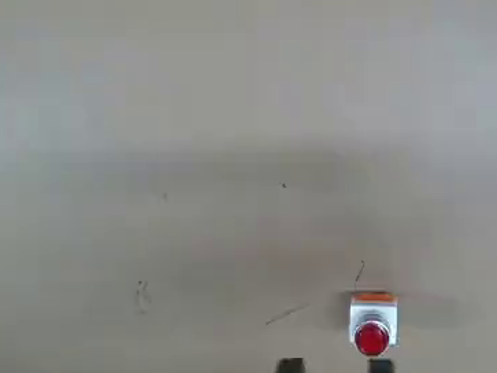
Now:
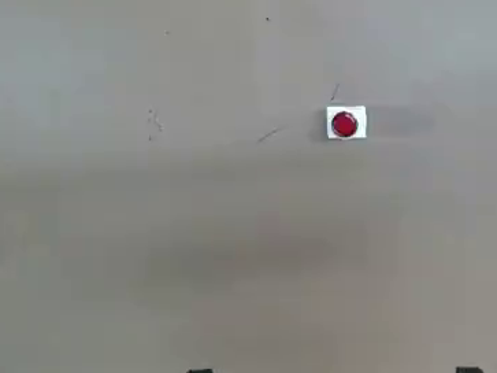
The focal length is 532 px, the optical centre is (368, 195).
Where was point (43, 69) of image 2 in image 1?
[21, 226]
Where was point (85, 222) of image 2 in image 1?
out of view
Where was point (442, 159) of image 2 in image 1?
[487, 357]
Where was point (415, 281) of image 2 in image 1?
out of view
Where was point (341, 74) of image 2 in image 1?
[370, 253]
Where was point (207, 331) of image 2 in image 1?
out of view
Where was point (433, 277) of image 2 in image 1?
out of view
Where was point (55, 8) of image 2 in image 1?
[40, 160]
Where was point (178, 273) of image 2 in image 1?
out of view
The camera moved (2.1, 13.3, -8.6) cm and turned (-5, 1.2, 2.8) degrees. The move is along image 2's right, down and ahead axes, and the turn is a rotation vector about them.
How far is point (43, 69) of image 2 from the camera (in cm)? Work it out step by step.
Same point in image 1: (21, 226)
Lens distortion: small
With the camera's turn undone = (21, 226) rotated by (5, -1.2, -2.8) degrees = (7, 197)
Shift in y = 197 − 69 = 128 px
Pixels from centre = 197 − 195 = 2 px
Depth = (focal length × move down − pixels from centre × move ahead) / shift = (532 × 13.3 − 2 × (-8.6)) / 128 = (7075.6 − (-17.2)) / 128 = 7092.8 / 128 = 55.4 cm
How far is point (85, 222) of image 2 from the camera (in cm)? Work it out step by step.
Same point in image 1: out of view, so can't triangulate
Depth ≈ 57.9 cm
